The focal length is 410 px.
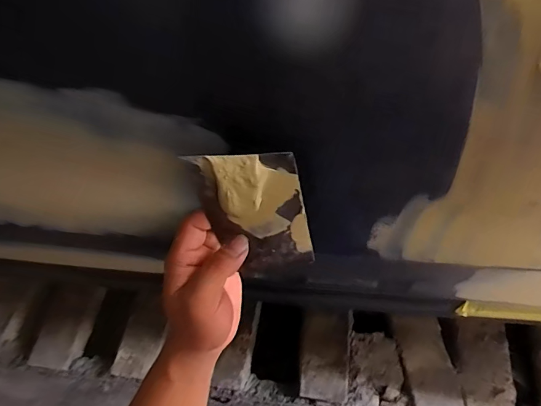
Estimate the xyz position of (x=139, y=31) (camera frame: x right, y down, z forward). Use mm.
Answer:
(-105, -137, 333)

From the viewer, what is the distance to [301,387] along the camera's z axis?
85.4 centimetres

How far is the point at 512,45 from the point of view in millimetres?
203

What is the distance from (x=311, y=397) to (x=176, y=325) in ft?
2.089

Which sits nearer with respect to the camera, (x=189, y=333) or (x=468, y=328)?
(x=189, y=333)

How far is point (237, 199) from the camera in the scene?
11.27 inches

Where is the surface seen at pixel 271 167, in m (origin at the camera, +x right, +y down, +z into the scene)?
(0.001, -0.024, 0.277)

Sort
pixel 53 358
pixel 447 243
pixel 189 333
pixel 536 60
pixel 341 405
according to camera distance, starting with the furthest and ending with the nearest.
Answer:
1. pixel 53 358
2. pixel 341 405
3. pixel 447 243
4. pixel 189 333
5. pixel 536 60

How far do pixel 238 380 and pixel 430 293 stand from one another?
0.553 m

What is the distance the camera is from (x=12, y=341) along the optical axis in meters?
1.021

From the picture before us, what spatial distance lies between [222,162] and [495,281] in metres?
0.294

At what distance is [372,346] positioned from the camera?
92.0 centimetres

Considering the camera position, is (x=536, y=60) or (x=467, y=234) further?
(x=467, y=234)

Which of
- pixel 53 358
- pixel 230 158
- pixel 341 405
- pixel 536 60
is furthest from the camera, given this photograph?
pixel 53 358

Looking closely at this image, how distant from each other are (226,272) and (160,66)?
0.199 meters

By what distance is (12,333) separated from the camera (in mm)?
1020

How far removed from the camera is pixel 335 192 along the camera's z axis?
0.576 meters

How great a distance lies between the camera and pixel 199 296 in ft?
0.986

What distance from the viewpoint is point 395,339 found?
3.052ft

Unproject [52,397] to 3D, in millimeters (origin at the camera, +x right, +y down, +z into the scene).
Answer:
(-484, 432, 913)

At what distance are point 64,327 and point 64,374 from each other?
11.5 centimetres

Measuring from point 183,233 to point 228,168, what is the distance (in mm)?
73
